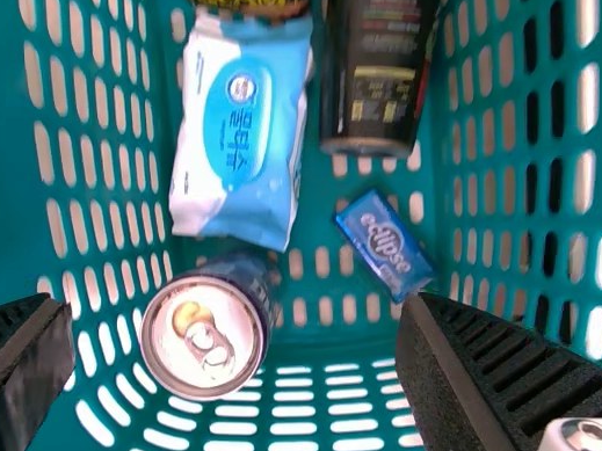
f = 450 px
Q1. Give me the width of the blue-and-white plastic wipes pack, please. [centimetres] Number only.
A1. 7.7

